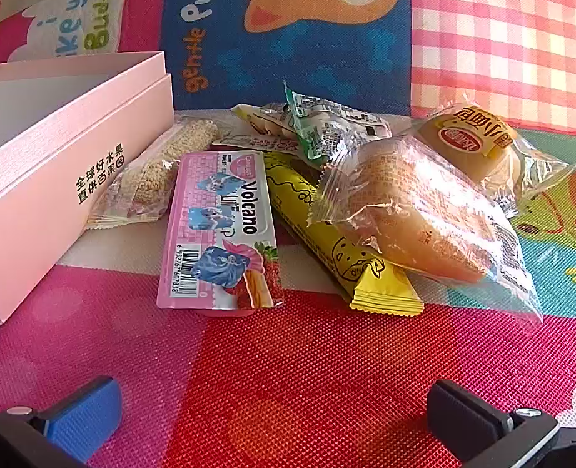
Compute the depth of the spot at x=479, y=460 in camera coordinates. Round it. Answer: approximately 3 inches
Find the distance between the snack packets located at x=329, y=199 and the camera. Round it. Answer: approximately 8 inches
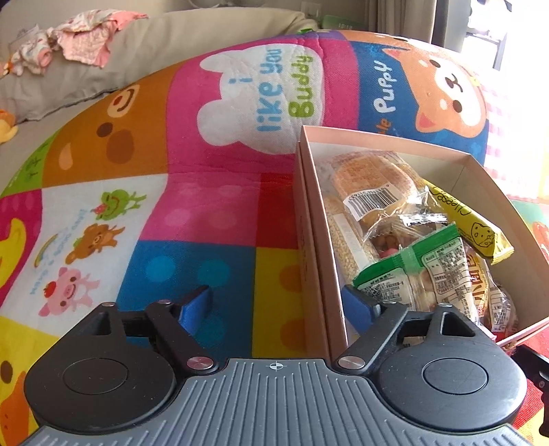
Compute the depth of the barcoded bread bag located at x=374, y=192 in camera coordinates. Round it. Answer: approximately 7 inches
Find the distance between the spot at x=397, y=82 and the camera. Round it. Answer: approximately 9 inches
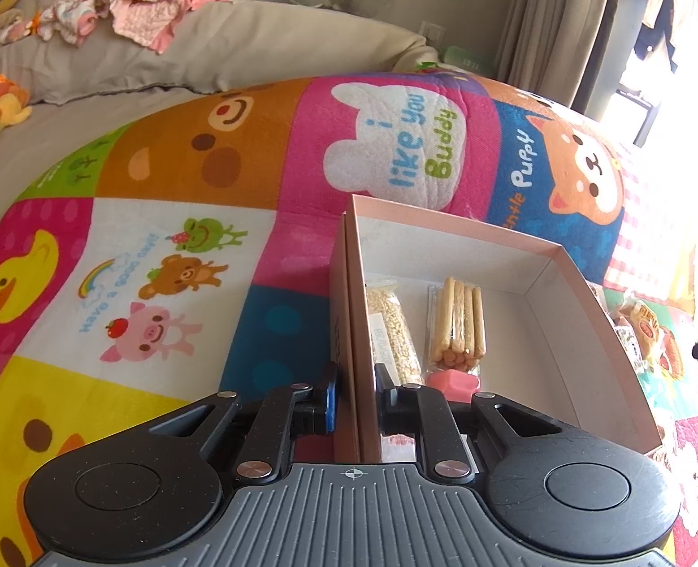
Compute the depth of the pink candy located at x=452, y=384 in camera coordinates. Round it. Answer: approximately 7 inches
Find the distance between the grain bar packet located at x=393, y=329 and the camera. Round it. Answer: approximately 8 inches
